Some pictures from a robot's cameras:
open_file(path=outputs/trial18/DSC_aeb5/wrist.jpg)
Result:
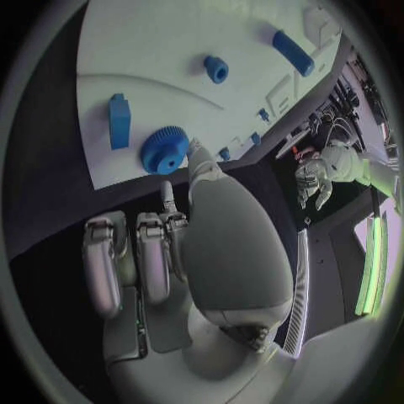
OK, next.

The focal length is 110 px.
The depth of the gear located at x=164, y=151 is one hundred fifteen millimetres.
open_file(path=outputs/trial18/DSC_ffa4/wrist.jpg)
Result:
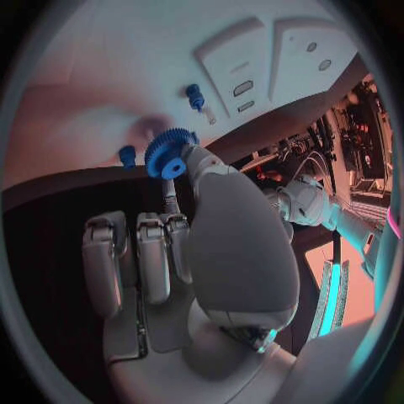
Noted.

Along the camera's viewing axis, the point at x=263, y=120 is two hundred three millimetres out.
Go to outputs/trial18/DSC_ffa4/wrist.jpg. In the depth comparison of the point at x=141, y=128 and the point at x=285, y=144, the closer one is the point at x=141, y=128.
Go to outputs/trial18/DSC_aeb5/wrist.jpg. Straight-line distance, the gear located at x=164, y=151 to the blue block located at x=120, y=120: sixty-five millimetres.
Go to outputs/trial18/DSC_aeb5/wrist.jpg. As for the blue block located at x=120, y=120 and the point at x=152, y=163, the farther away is the point at x=152, y=163.
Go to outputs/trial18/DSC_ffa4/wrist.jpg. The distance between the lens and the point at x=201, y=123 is one hundred fifty-three millimetres.
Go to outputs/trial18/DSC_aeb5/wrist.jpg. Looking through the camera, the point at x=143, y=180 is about one hundred eighty-three millimetres away.
